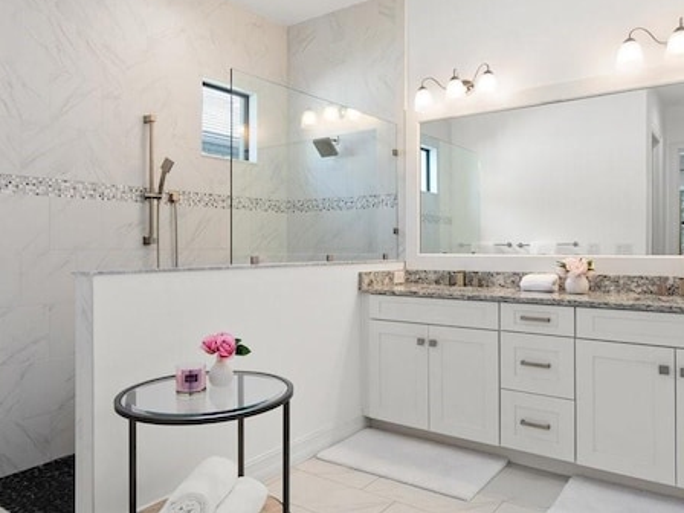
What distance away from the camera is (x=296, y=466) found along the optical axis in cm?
266

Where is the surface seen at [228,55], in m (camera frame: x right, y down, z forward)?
(-0.78, -1.38, 3.81)

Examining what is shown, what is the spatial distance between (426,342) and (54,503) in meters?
1.85

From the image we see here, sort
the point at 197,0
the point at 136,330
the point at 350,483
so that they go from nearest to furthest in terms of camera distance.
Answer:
the point at 136,330
the point at 350,483
the point at 197,0

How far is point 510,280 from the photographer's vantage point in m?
3.13

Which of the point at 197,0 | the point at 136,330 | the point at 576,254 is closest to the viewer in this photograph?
the point at 136,330

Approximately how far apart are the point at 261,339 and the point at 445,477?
1.05m

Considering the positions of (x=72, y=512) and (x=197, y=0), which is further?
(x=197, y=0)

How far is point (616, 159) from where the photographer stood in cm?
282

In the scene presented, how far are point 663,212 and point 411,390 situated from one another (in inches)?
61.1

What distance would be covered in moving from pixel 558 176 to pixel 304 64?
84.5 inches

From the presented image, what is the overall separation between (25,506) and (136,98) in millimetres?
2185

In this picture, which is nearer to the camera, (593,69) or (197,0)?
(593,69)

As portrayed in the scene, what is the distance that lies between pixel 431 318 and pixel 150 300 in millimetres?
1429

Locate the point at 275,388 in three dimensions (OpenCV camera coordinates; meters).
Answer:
(-0.22, 0.44, 1.82)

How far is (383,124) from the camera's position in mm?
3653

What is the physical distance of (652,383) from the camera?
2.18 metres

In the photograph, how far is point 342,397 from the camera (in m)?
2.99

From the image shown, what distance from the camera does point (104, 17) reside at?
3.08 m

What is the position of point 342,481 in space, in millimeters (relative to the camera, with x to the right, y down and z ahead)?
(5, 1037, 2488)

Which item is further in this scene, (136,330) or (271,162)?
(271,162)

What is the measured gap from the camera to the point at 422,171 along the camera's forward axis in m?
3.58

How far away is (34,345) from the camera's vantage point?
275cm
